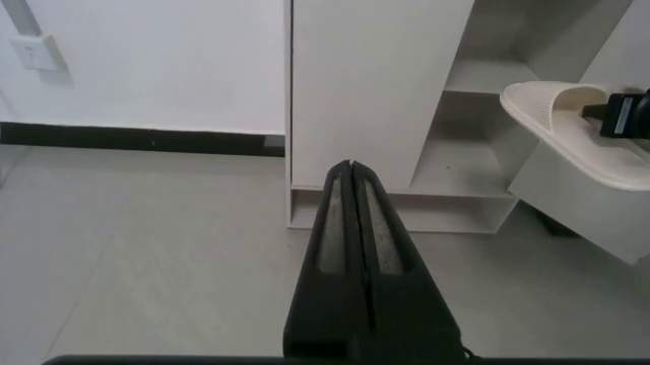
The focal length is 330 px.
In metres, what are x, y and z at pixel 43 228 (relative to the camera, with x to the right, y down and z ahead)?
(-0.643, 0.098, 0.756)

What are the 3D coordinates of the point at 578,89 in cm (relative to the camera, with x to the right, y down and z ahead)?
(31.1, -11.8, 39.7)

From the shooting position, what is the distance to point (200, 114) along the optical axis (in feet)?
2.902

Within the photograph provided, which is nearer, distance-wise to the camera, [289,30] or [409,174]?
[289,30]

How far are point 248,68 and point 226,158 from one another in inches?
10.34

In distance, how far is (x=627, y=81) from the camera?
536 millimetres

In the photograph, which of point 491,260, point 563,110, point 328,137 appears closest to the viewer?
point 563,110

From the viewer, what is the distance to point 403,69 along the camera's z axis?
1.749ft

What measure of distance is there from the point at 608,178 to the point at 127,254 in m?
0.832

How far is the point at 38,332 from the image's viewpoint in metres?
0.605

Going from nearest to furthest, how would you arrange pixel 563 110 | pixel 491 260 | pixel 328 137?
pixel 563 110, pixel 328 137, pixel 491 260

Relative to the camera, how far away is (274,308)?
26.36 inches

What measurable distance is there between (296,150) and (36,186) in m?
0.708

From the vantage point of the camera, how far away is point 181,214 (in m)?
0.806

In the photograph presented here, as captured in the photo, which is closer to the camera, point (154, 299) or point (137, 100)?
point (154, 299)

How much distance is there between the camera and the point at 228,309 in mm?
659

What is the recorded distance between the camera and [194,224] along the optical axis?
79.1 cm

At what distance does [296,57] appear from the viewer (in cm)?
50.9

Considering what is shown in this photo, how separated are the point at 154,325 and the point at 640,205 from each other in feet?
2.972

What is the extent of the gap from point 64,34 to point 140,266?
1.808 ft

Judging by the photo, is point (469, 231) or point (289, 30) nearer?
point (289, 30)

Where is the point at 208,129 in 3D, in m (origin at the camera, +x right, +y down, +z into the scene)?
(-0.315, -0.158, 0.915)

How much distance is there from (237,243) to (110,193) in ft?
1.202
